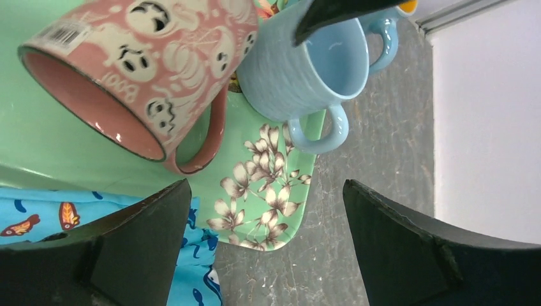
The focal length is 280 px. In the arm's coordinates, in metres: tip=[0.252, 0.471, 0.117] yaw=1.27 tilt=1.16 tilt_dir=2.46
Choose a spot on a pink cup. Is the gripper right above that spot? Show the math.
Pink cup: pixel (137, 64)
Going straight down, the gripper lands at: (186, 186)
Offset right in the picture ≈ -0.064 m
Offset up in the picture ≈ 0.055 m
Picture right, in the arm's axes = (cos(yaw), sin(yaw)) = (cos(1.27), sin(1.27)) = (0.296, 0.955)
Picture up, in the arm's axes = (-sin(yaw), cos(yaw)) = (-0.955, 0.296)
Move = offset right × picture right + offset up × picture up = -0.064 × (0.296, 0.955) + 0.055 × (-0.955, 0.296) = (-0.071, -0.045) m
Target = tip + move = (0.252, 0.471) + (-0.071, -0.045) = (0.181, 0.426) m
Length of the move = √((-0.071)² + (-0.045)²) = 0.084 m
Lined up (within 0.02 m)? 0.084 ≥ 0.02, so no
